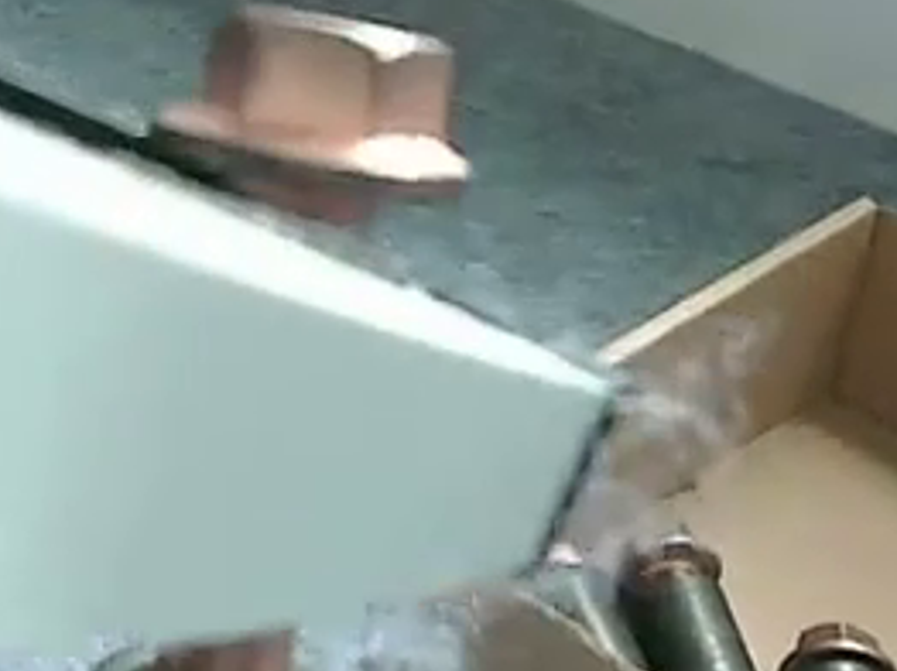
Can you estimate how wide the copper bolt at column 316, row 114 actually is?

1.6 centimeters

